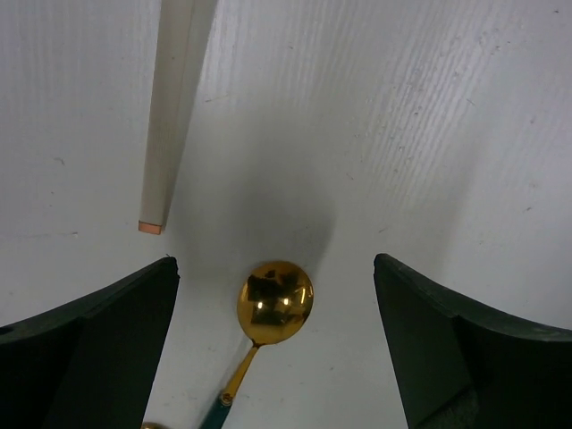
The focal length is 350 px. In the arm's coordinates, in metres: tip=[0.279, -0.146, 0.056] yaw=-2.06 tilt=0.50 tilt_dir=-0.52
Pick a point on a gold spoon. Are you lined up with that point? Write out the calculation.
Gold spoon: at (274, 303)
Going straight down, the gripper lands at: (276, 230)
Offset right in the picture ≈ -0.002 m
Offset up in the picture ≈ -0.039 m
Picture right, in the arm's axes = (cos(yaw), sin(yaw)) = (cos(-2.06), sin(-2.06)) = (-0.470, -0.883)
Picture up, in the arm's axes = (-sin(yaw), cos(yaw)) = (0.883, -0.470)
Move = offset right * picture right + offset up * picture up = -0.002 * (-0.470, -0.883) + (-0.039) * (0.883, -0.470) = (-0.033, 0.020) m
Target = tip + move = (0.279, -0.146) + (-0.033, 0.020) = (0.246, -0.126) m
Length of the move = sqrt((-0.033)^2 + 0.020^2) = 0.039 m
Lined up (within 0.02 m)? 0.039 >= 0.02, so no
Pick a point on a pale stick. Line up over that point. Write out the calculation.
Pale stick: at (176, 107)
Going straight down, the gripper lands at: (276, 230)
Offset right in the picture ≈ -0.042 m
Offset up in the picture ≈ 0.062 m
Picture right, in the arm's axes = (cos(yaw), sin(yaw)) = (cos(-2.06), sin(-2.06)) = (-0.470, -0.883)
Picture up, in the arm's axes = (-sin(yaw), cos(yaw)) = (0.883, -0.470)
Move = offset right * picture right + offset up * picture up = -0.042 * (-0.470, -0.883) + 0.062 * (0.883, -0.470) = (0.074, 0.008) m
Target = tip + move = (0.279, -0.146) + (0.074, 0.008) = (0.353, -0.138) m
Length of the move = sqrt(0.074^2 + 0.008^2) = 0.074 m
Lined up already (within 0.02 m)? 0.074 >= 0.02, so no
